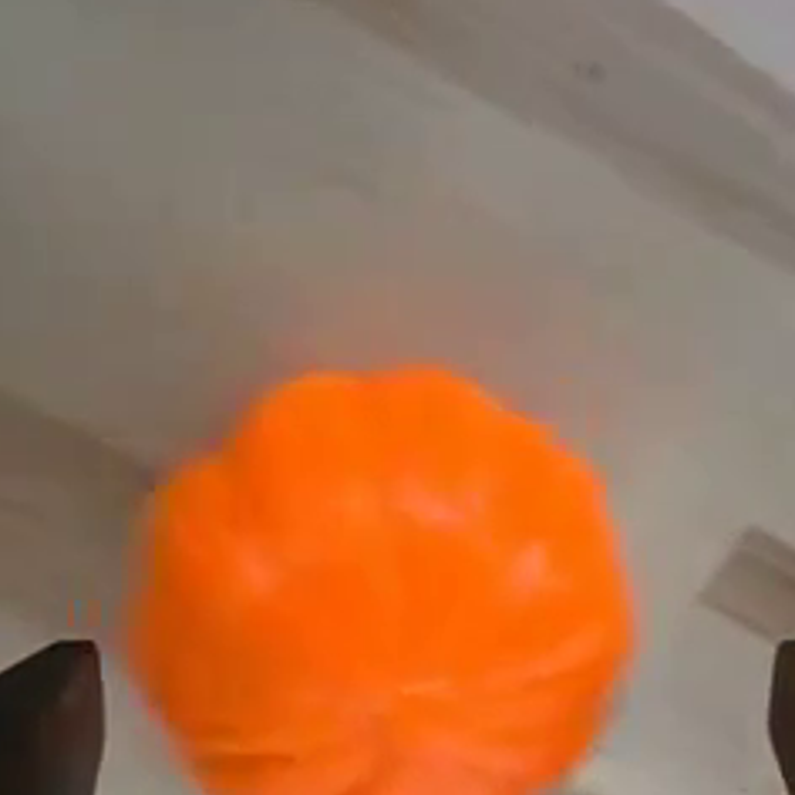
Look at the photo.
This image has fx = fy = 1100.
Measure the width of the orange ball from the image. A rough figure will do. 48 millimeters
